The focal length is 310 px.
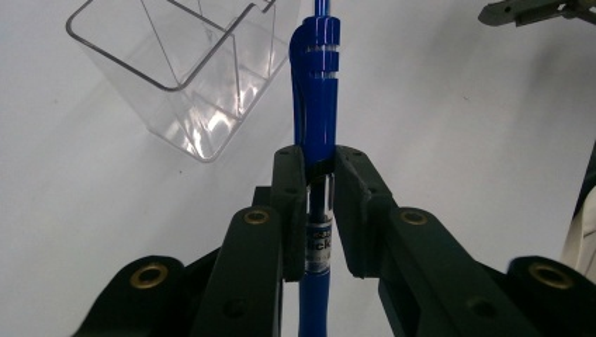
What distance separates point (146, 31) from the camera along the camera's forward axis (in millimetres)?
182

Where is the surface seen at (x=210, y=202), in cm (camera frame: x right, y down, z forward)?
(-6.3, 2.4, 21.8)

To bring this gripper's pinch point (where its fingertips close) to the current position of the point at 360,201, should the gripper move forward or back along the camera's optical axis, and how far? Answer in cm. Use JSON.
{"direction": "back", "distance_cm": 3.4}

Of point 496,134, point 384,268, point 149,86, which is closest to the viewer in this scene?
point 384,268

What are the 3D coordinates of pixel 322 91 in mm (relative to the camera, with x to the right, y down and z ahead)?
(7, -23, 92)

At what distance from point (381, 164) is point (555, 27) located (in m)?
0.259

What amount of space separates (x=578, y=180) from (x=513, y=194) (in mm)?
66

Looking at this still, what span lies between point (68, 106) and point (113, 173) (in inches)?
2.56

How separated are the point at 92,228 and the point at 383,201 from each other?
20.6cm

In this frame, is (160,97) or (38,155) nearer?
(160,97)

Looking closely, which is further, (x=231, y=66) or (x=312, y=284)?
(x=231, y=66)

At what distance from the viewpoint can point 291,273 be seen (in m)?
0.076

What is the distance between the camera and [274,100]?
0.815 ft

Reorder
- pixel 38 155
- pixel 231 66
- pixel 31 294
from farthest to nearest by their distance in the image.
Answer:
pixel 38 155, pixel 31 294, pixel 231 66

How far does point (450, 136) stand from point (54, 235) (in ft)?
1.001

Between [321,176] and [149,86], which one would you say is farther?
[149,86]

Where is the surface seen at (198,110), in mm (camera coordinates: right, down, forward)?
(-51, -30, 156)

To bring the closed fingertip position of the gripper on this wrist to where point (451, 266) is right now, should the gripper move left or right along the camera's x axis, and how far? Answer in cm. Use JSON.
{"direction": "right", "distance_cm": 1.9}

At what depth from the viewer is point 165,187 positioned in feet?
0.712

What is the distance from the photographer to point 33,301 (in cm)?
18.7

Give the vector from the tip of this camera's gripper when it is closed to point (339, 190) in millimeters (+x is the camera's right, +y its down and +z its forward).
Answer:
(3, 5, -18)

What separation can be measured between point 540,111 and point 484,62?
6.8 centimetres

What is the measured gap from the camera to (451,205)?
24.1 cm

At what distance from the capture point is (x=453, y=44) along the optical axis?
29.1 centimetres

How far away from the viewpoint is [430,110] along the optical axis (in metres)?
0.265

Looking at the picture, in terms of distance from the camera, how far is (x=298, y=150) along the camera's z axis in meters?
0.097

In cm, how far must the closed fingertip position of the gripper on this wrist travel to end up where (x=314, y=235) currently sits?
2.4
